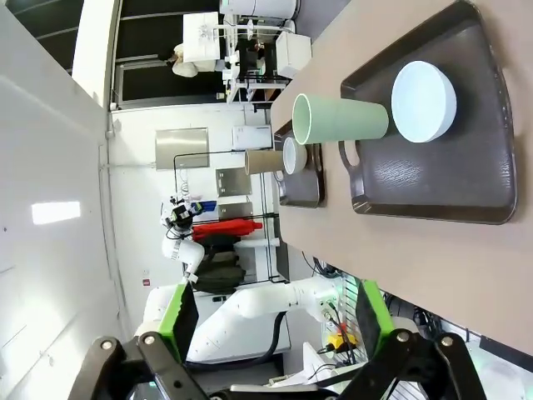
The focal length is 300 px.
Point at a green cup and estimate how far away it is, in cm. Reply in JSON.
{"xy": [340, 120], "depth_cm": 47.0}
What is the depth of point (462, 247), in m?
0.368
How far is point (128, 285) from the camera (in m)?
4.678
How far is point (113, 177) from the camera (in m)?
4.644
